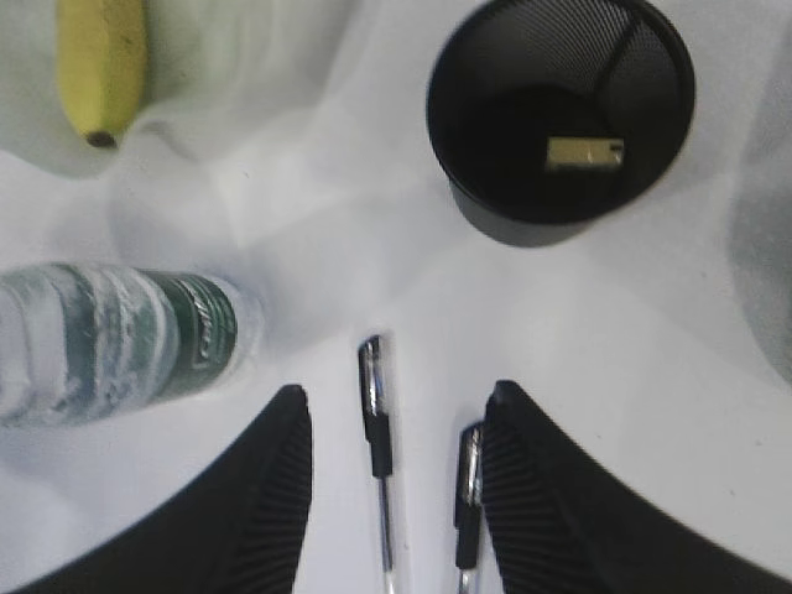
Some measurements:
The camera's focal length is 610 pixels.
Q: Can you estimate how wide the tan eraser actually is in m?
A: 0.013
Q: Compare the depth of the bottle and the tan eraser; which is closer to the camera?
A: bottle
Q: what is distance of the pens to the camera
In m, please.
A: 0.290
